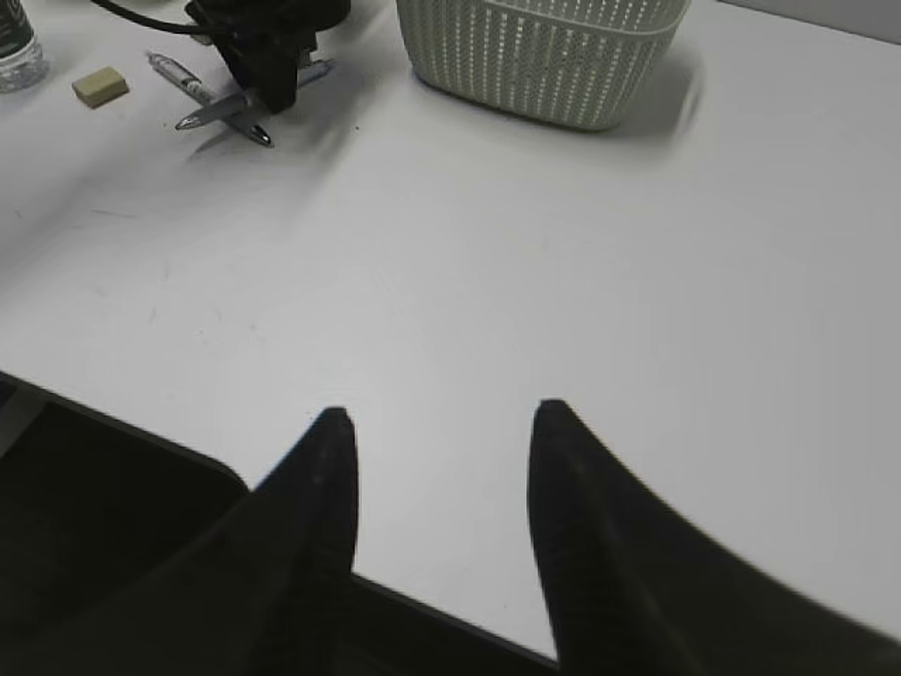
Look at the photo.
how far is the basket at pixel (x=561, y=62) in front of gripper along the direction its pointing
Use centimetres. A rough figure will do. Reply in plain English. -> Looking down the gripper's axis, the fingertips are behind the basket at pixel (x=561, y=62) by 40 centimetres.
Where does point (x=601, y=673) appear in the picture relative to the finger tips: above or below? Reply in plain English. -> Point (x=601, y=673) appears below the finger tips in the picture.
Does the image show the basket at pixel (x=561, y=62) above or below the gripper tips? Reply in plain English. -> In the image, the basket at pixel (x=561, y=62) is above the gripper tips.
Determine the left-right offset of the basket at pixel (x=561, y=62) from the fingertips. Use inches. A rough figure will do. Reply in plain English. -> Relative to the jaws, the side-to-side position of the basket at pixel (x=561, y=62) is 3 inches to the right.
